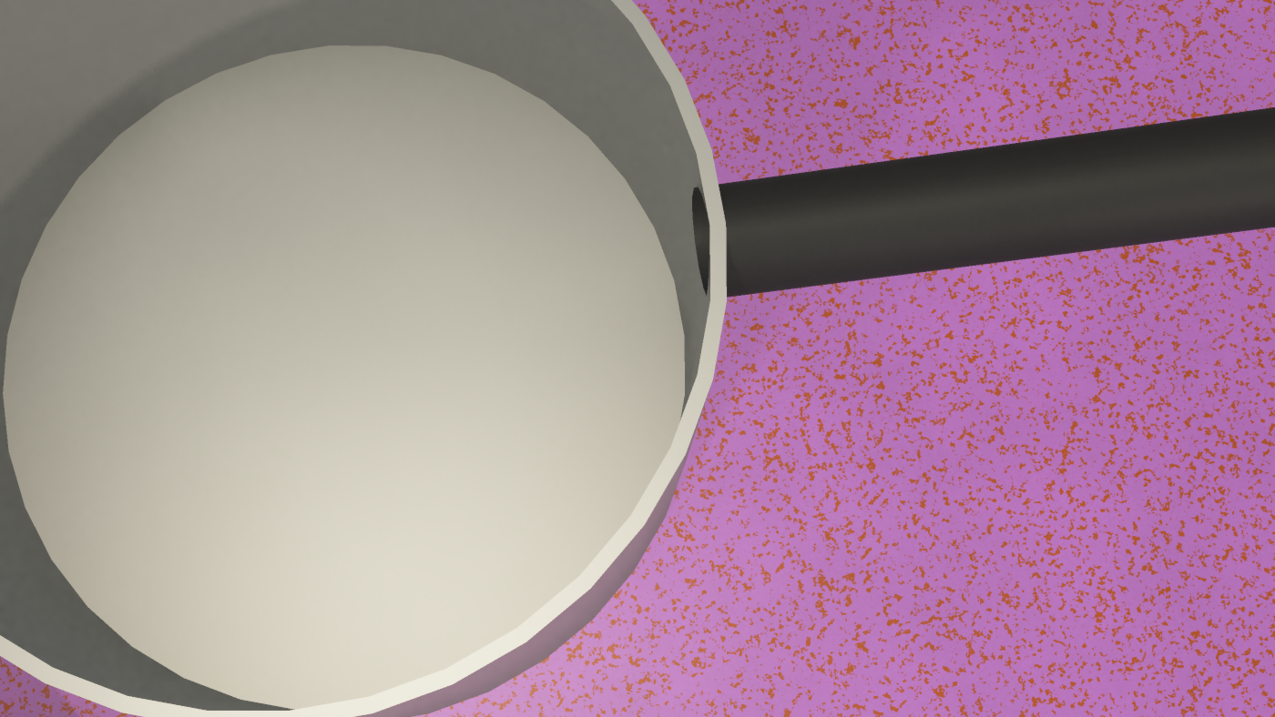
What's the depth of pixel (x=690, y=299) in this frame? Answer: about 0.404 metres
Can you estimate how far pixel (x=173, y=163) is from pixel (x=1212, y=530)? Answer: about 0.259 metres
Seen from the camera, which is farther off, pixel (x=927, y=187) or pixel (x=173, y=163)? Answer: pixel (x=173, y=163)
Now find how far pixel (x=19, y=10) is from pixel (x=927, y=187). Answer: about 0.186 metres
